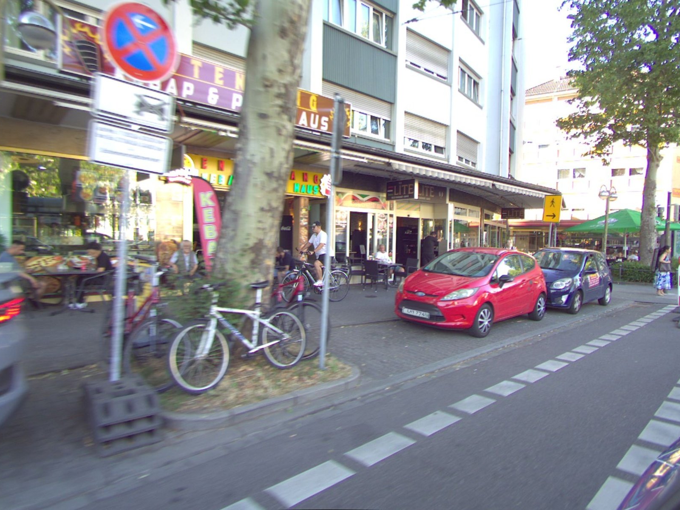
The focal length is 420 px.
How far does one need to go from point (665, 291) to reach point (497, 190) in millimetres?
6806

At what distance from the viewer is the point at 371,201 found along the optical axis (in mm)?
13586

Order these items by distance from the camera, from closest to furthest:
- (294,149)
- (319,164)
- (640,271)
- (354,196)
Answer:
(294,149), (319,164), (354,196), (640,271)

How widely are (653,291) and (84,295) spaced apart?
16.6 m

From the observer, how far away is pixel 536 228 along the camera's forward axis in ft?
146

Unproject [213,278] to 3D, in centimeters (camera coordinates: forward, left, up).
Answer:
(436, 131, -24)

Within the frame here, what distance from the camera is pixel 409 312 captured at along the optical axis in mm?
7354

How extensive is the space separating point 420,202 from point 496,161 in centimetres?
534

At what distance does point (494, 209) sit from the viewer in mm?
22001

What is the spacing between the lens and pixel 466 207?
59.1ft

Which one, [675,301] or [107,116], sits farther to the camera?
[675,301]

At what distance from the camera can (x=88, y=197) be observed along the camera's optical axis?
27.7ft

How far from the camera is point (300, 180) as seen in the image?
38.2 feet

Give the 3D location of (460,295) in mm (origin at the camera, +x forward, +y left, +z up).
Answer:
(6919, -1952, -633)

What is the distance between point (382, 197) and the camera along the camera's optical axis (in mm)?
13941

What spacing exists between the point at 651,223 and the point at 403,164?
45.4 feet

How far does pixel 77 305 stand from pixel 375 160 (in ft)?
23.8

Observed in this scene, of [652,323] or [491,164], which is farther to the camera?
[491,164]

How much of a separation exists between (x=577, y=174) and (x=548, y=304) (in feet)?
122

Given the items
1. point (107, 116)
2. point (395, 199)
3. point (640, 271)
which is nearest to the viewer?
point (107, 116)

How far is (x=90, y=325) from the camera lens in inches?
251

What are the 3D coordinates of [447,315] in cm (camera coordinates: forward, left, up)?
(690, -174, -94)

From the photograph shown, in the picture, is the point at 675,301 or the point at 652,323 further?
the point at 675,301
